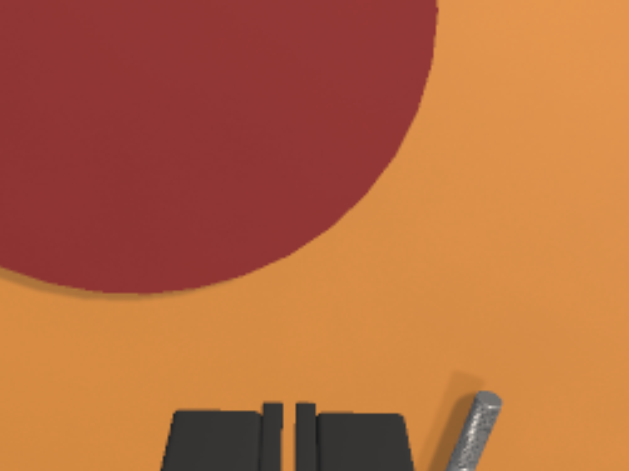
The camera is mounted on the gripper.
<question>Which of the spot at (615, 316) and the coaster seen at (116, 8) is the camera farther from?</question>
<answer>My answer is the spot at (615, 316).</answer>
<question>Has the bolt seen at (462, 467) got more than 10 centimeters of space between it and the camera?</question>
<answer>Yes.</answer>
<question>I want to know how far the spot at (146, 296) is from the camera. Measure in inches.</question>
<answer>Around 8.5 inches.</answer>
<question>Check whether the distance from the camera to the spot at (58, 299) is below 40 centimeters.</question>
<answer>Yes.</answer>
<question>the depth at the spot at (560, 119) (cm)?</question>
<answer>20.1 centimeters or so.</answer>
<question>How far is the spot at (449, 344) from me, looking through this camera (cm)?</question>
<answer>I'd estimate 22.1 centimeters.</answer>
